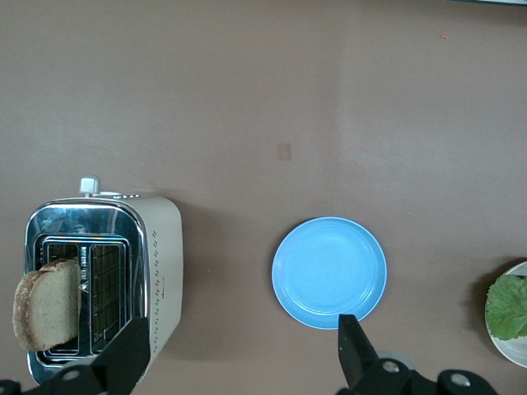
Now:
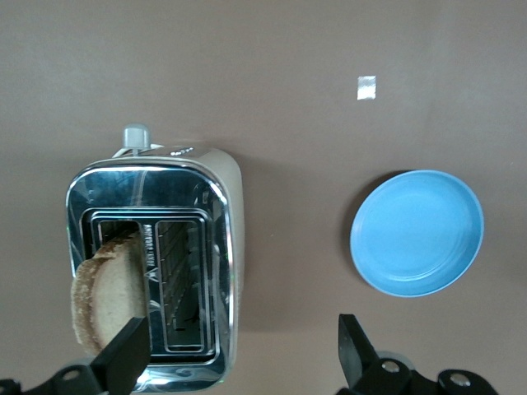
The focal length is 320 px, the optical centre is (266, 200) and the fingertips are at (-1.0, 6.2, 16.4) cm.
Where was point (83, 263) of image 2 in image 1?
[29, 273]
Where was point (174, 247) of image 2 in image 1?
[111, 270]
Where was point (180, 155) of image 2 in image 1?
[119, 198]
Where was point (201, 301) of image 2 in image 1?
[120, 312]
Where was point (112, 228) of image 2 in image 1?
[62, 252]
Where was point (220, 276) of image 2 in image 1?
[134, 291]
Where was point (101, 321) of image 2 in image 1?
[35, 318]
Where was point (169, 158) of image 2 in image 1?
[106, 199]
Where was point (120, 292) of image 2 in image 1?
[58, 300]
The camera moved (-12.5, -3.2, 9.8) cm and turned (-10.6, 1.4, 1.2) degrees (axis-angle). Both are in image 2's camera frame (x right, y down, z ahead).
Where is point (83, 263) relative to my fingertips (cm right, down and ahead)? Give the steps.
Match in image 1: (29, 273)
Lens distortion: small
With the camera's turn undone = (29, 273) rotated by (10.6, -1.4, -1.2) degrees = (24, 218)
Parallax in x = 24 - 83 = -59 px
Pixels from centre = 24 - 266 = -242 px
Depth = (focal length · move right - pixels from centre · move ahead) / parallax = (320 · (-12.5) - (-242) · 9.8) / (-59) = (-4000 - (-2371.6)) / (-59) = -1628.4 / (-59) = 27.6 cm
Right of the camera = (x - centre x) · depth / focal length = (83 - 266) · 27.6 / 320 = -15.8 cm
Down from the camera = (y - centre y) · depth / focal length = (263 - 200) · 27.6 / 320 = 5.4 cm
Offset = (right, down, depth) - fingertips = (-15.8, 5.4, 27.6) - (-1.0, 6.2, 16.4) = (-14.8, -0.8, 11.2) cm
Between the fingers? no
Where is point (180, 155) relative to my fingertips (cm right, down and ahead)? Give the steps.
Match in image 1: (119, 198)
Lens distortion: small
With the camera's turn undone = (119, 198) rotated by (10.6, -1.4, -1.2) degrees = (106, 141)
Parallax in x = 106 - 180 = -74 px
Pixels from centre = 106 - 266 = -160 px
Depth = (focal length · move right - pixels from centre · move ahead) / parallax = (320 · (-12.5) - (-160) · 9.8) / (-74) = (-4000 - (-1568)) / (-74) = -2432 / (-74) = 32.9 cm
Right of the camera = (x - centre x) · depth / focal length = (180 - 266) · 32.9 / 320 = -8.8 cm
Down from the camera = (y - centre y) · depth / focal length = (155 - 200) · 32.9 / 320 = -4.6 cm
Offset = (right, down, depth) - fingertips = (-8.8, -4.6, 32.9) - (-1.0, 6.2, 16.4) = (-7.8, -10.8, 16.5) cm
Between the fingers? no
